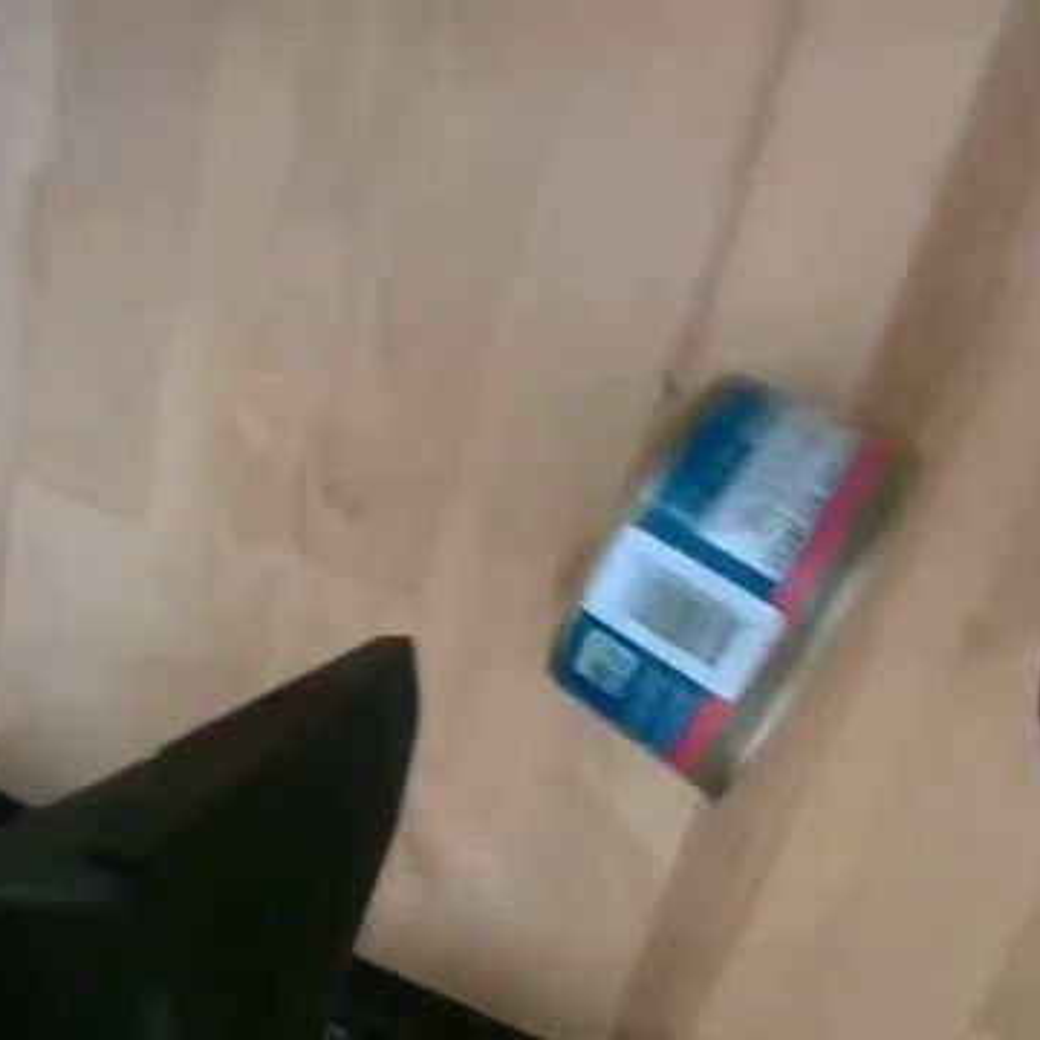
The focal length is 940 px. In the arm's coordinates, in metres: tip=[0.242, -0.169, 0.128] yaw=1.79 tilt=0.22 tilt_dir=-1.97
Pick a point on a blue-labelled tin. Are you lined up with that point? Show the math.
Blue-labelled tin: pixel (715, 613)
Where the gripper would land: (759, 547)
Gap right in the image: about -0.008 m
Gap up in the image: about -0.013 m
Image right, in the arm's axes = (cos(yaw), sin(yaw)) = (cos(1.79), sin(1.79)) = (-0.217, 0.976)
Image up, in the arm's axes = (-sin(yaw), cos(yaw)) = (-0.976, -0.217)
Move = gap right * image right + gap up * image up = -0.008 * (-0.217, 0.976) + (-0.013) * (-0.976, -0.217) = (0.014, -0.005) m
New position = tip + move = (0.242, -0.169) + (0.014, -0.005) = (0.256, -0.174) m
Distance to move = sqrt(0.014^2 + (-0.005)^2) = 0.015 m
Lined up (within 0.02 m)? 0.015 < 0.02, so yes
